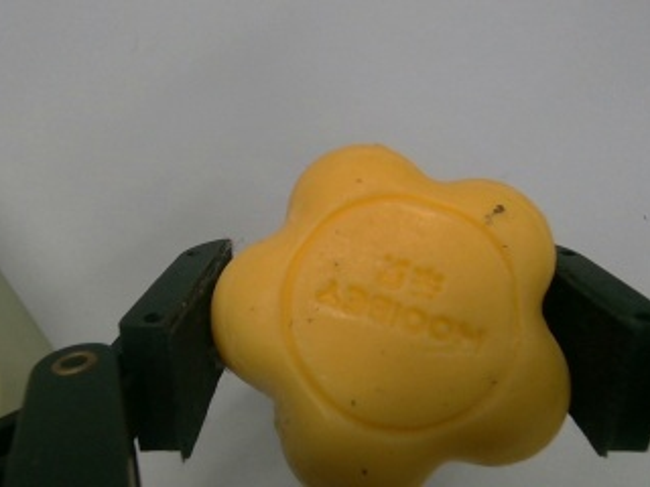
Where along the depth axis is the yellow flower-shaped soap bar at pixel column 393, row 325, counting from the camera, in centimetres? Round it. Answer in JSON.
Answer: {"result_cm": 7}
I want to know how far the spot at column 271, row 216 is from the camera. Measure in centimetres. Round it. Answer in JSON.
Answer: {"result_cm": 17}
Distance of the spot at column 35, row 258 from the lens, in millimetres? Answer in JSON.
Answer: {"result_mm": 158}
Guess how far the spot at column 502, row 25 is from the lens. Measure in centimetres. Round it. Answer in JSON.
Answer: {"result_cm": 20}
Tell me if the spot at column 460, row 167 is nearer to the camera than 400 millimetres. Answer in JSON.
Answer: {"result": true}
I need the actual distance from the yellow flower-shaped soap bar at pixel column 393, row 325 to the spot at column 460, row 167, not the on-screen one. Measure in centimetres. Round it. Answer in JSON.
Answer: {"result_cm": 12}
